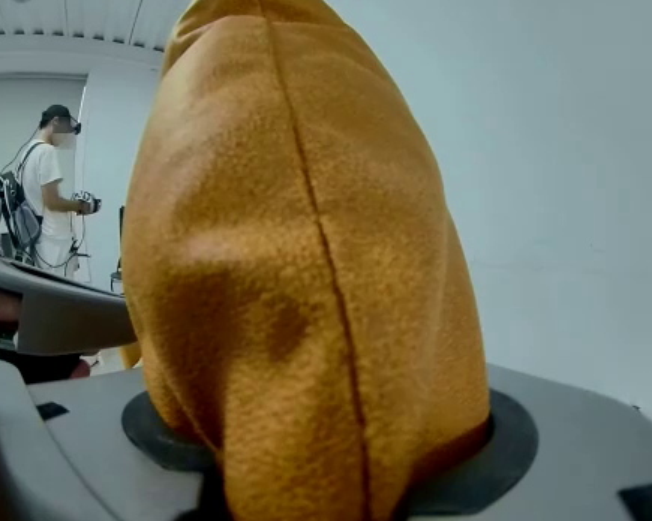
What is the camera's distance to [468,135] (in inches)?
17.77

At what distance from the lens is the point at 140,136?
5.959 ft

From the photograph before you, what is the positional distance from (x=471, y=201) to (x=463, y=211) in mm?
31

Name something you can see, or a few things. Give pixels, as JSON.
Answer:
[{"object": "person", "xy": [53, 190]}]

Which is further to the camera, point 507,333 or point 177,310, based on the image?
point 507,333

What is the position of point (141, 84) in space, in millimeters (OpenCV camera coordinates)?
(-2105, -1940, 1660)

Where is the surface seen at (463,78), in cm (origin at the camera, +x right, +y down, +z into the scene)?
(35.7, -45.2, 41.6)

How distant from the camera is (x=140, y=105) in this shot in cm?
172.4

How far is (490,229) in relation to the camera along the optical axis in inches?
18.30

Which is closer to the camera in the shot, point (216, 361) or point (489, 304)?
point (216, 361)

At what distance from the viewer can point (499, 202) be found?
0.440 metres

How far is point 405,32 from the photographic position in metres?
0.465

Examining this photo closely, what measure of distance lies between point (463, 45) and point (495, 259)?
0.562 m

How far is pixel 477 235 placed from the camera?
488 mm

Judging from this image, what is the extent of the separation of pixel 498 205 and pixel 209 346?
23.62 inches

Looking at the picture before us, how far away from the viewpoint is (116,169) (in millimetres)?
1735
